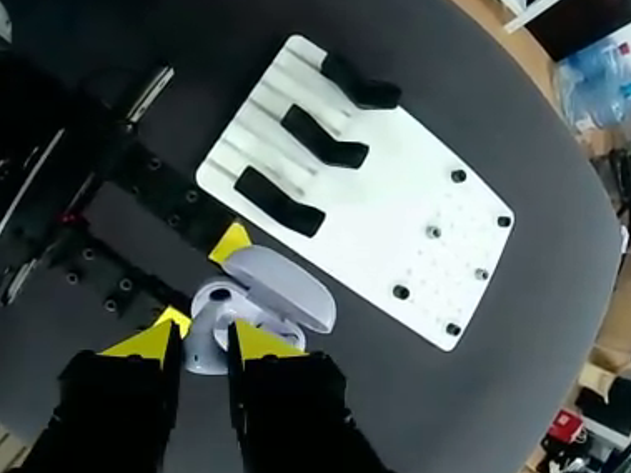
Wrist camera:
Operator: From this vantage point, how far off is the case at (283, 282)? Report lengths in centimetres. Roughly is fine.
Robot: 13 centimetres, roughly.
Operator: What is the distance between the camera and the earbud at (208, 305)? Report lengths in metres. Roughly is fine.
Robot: Looks like 0.13 metres.
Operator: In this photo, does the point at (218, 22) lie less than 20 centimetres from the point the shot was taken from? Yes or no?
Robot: No.
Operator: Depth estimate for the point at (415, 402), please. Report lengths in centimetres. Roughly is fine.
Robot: Somewhere near 33 centimetres.
